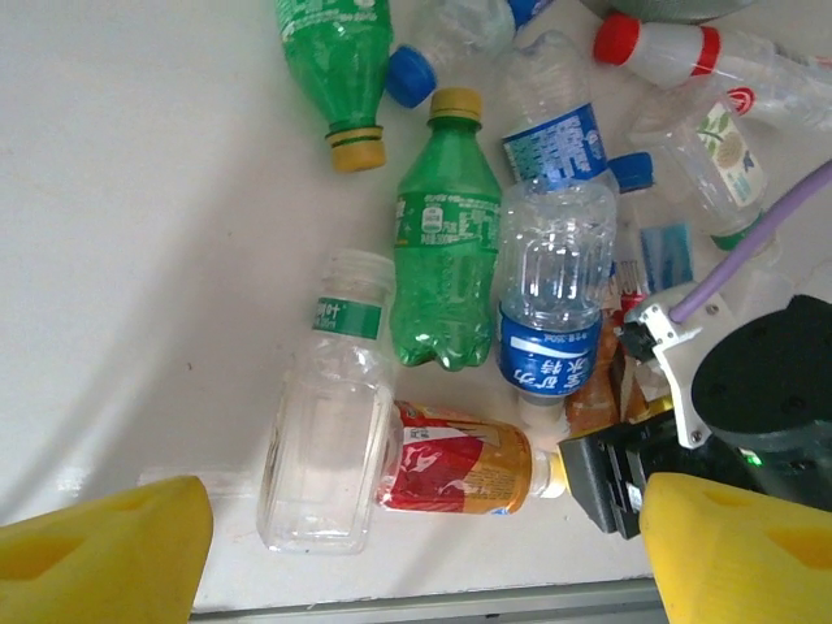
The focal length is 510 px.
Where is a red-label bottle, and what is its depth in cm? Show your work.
Pixel: (455, 466)
Endpoints: (450, 512), (468, 419)
Size in pixels = √((468 - 450)² + (512 - 419)²) = 95 px
Actual size ≈ 5.4 cm
Distance = focal length × actual size / size in pixels = 510 × 5.4 / 95 = 29.0 cm
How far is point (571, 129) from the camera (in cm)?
29.6
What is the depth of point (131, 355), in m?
0.279
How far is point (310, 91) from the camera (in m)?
0.268
